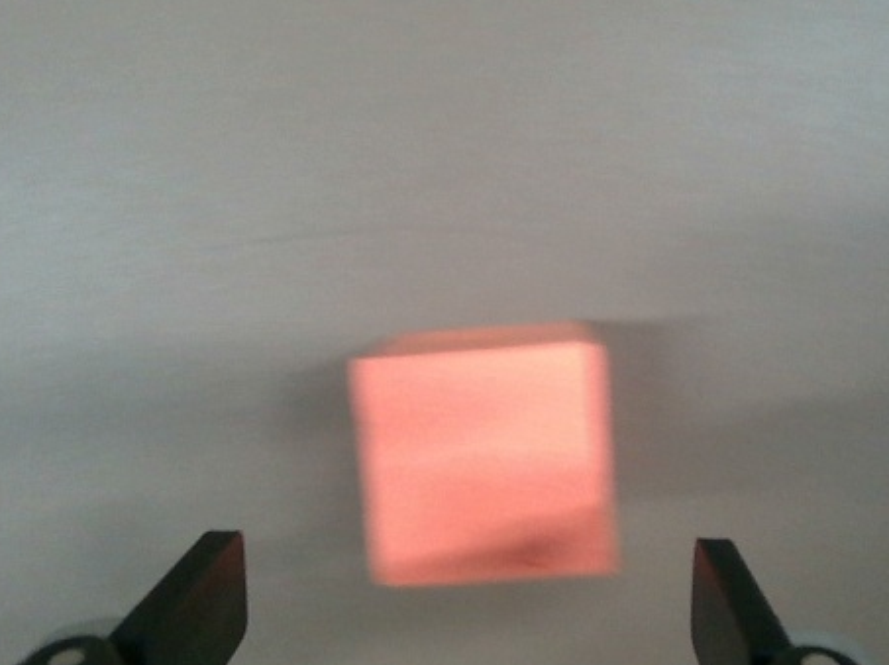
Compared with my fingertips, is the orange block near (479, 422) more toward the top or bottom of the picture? The orange block near (479, 422) is nearer the top of the picture than the fingertips.
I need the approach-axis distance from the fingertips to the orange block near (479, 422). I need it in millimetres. The orange block near (479, 422) is 27 millimetres ahead.
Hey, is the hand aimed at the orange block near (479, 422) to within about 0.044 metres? Yes
